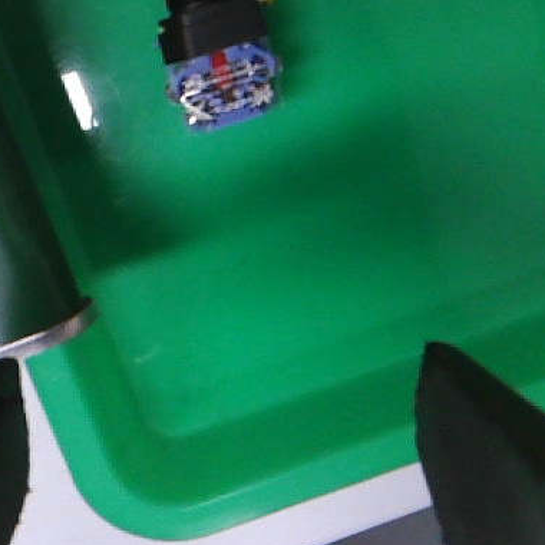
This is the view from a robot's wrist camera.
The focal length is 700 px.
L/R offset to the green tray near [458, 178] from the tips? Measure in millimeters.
85 millimeters right.
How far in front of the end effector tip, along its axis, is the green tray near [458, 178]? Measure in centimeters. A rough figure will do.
Approx. 14 centimeters.
